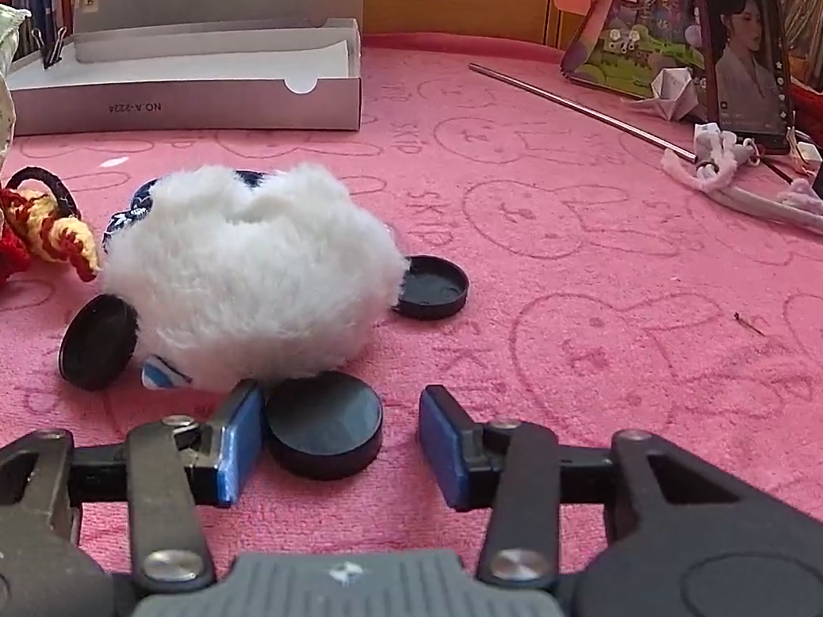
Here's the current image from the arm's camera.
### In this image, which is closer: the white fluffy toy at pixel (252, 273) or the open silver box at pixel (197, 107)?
white fluffy toy

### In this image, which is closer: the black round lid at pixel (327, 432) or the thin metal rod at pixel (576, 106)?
black round lid

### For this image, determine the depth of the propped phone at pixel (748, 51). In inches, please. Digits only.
14.3

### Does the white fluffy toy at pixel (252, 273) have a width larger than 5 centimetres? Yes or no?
yes

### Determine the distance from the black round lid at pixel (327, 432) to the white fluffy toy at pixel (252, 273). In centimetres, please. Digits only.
4.9

